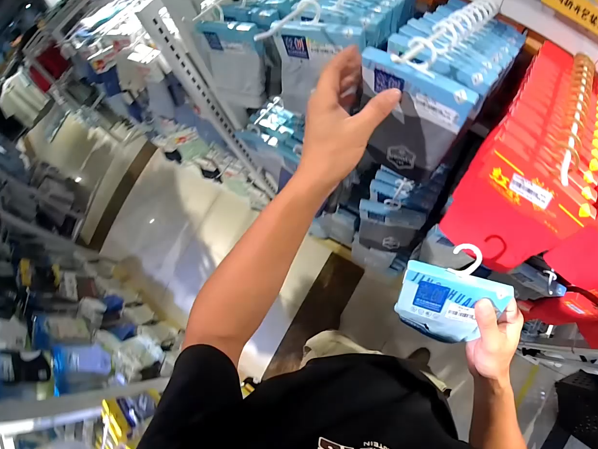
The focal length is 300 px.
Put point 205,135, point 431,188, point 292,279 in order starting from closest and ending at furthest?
point 431,188, point 205,135, point 292,279

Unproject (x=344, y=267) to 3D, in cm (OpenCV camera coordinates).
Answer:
(24.3, 23.3, 156.9)

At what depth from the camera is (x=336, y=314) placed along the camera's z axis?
155.4 cm

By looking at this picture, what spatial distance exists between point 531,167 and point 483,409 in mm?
316

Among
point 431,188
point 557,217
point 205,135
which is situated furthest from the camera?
point 205,135

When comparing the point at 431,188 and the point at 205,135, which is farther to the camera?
the point at 205,135

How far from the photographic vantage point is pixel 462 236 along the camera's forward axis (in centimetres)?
32.9

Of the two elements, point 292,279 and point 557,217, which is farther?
point 292,279

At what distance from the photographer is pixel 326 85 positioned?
27.3 cm

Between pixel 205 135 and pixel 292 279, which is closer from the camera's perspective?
pixel 205 135

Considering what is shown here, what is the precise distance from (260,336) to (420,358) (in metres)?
0.923

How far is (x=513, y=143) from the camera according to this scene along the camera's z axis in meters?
0.214

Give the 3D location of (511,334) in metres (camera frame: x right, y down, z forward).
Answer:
(0.236, 0.124, 0.255)

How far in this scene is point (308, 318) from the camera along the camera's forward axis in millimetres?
1607

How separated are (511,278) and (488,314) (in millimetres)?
289

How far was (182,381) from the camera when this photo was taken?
24.6cm

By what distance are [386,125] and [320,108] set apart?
115 millimetres

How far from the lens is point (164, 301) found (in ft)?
6.541

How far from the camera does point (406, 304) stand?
0.314 meters

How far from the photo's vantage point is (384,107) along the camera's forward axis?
0.267 meters

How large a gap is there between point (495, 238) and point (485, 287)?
0.076m

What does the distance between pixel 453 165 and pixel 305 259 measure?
109.8 centimetres

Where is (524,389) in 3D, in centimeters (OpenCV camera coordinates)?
(140.8, 107.6, 128.3)
